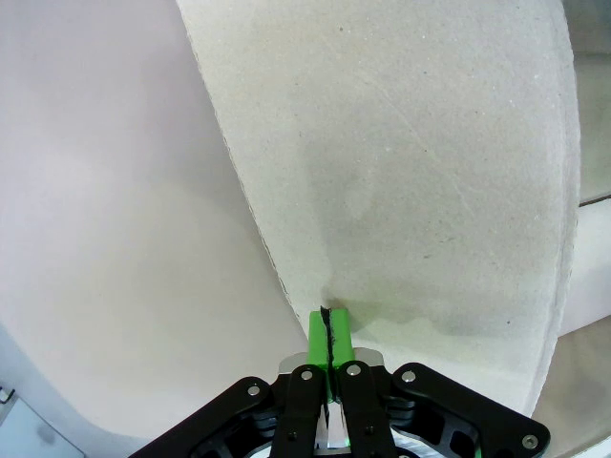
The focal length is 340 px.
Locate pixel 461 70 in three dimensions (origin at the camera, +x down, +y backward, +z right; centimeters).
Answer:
(-5.0, -8.4, 4.3)

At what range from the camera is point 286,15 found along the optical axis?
0.094 meters

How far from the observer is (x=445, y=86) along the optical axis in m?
0.088

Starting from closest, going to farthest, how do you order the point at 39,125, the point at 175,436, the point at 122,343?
the point at 175,436, the point at 39,125, the point at 122,343

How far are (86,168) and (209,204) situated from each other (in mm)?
90

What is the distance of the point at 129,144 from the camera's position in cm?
17.9

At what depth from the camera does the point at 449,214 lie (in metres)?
0.109

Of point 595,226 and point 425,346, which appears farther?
point 595,226

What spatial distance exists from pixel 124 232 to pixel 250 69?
0.502ft

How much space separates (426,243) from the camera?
11.9cm

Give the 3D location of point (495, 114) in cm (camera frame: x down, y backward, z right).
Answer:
(-3.8, -8.6, 5.4)

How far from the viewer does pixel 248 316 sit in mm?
236

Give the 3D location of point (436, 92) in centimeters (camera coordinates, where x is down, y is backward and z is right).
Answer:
(-4.5, -9.0, 3.7)

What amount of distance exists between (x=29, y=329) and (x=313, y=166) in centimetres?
36.8

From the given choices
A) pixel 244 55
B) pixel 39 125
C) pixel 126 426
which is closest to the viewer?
pixel 244 55

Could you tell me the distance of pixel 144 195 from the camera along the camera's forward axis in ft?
0.639

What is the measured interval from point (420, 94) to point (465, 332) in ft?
0.314

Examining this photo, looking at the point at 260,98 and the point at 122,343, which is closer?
the point at 260,98

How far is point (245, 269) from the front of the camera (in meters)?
0.216

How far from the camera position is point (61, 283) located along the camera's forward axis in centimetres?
23.9

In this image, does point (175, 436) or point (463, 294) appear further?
point (463, 294)

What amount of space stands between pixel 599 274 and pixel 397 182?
221mm

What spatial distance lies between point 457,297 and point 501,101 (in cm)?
7.4
